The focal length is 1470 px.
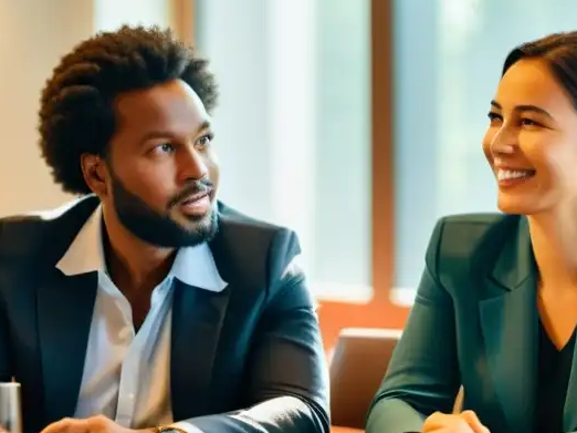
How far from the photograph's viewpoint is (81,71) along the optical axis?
2953 millimetres

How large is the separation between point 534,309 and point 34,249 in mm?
953

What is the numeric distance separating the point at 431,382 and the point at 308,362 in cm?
24

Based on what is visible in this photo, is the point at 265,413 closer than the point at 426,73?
Yes

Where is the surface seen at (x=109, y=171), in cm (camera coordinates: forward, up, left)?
(288, 9, 35)

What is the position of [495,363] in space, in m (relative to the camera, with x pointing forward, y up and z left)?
(2.69, -0.27, -0.38)

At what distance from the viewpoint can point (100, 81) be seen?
2.92 metres

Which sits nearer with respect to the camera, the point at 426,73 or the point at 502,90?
the point at 502,90

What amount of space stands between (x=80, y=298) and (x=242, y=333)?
0.32 meters

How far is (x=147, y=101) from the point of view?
2.86 m

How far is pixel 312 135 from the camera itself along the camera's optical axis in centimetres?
648

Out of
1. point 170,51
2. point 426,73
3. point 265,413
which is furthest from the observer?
point 426,73

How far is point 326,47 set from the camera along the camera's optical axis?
21.0 ft

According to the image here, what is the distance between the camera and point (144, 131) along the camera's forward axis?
112 inches

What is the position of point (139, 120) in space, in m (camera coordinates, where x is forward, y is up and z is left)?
(2.86, 0.19, 0.29)

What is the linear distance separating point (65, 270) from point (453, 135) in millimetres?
3460

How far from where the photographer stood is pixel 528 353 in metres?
2.66

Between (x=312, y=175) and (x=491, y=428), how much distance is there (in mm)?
3843

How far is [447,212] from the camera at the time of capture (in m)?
5.97

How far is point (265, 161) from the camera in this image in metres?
6.72

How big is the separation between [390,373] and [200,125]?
0.60 metres

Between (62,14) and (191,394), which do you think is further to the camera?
(62,14)

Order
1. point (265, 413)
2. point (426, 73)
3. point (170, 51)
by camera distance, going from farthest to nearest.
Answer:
1. point (426, 73)
2. point (170, 51)
3. point (265, 413)
